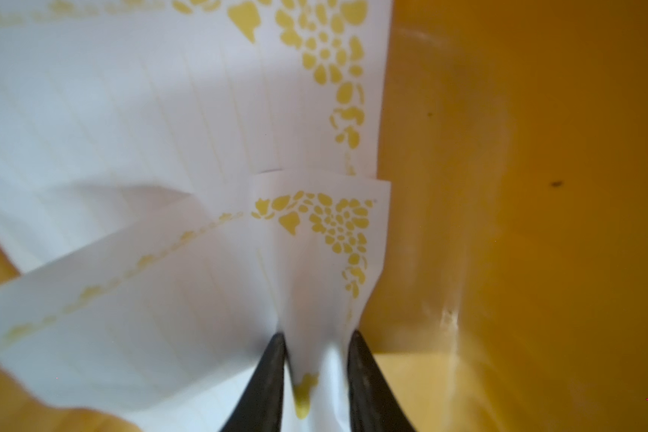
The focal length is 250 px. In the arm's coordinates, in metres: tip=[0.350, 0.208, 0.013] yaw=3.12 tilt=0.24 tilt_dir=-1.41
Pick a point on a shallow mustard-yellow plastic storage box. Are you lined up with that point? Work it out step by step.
Shallow mustard-yellow plastic storage box: pixel (549, 185)
Going straight down, the gripper lands at: (320, 346)
Gap right in the image ≈ 0.053 m
Gap up in the image ≈ 0.061 m
Image right, in the arm's axes = (cos(yaw), sin(yaw)) = (cos(3.12), sin(3.12)) = (-1.000, 0.022)
Image up, in the arm's axes = (-sin(yaw), cos(yaw)) = (-0.022, -1.000)
Move = gap right × image right + gap up × image up = 0.053 × (-1.000, 0.022) + 0.061 × (-0.022, -1.000) = (-0.054, -0.060) m
Goal = tip + move = (0.350, 0.208) + (-0.054, -0.060) = (0.296, 0.148) m
Length of the move = √((-0.054)² + (-0.060)²) = 0.081 m
Lined up (within 0.02 m)? 0.081 ≥ 0.02, so no
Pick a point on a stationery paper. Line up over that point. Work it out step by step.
Stationery paper: pixel (149, 91)
Going straight down, the gripper lands at: (320, 346)
Gap right in the image ≈ -0.040 m
Gap up in the image ≈ 0.081 m
Image right, in the arm's axes = (cos(yaw), sin(yaw)) = (cos(3.12), sin(3.12)) = (-1.000, 0.022)
Image up, in the arm's axes = (-sin(yaw), cos(yaw)) = (-0.022, -1.000)
Move = gap right × image right + gap up × image up = -0.040 × (-1.000, 0.022) + 0.081 × (-0.022, -1.000) = (0.038, -0.082) m
Goal = tip + move = (0.350, 0.208) + (0.038, -0.082) = (0.388, 0.126) m
Length of the move = √(0.038² + (-0.082)²) = 0.090 m
Lined up to begin with (within 0.02 m)? 0.090 ≥ 0.02, so no
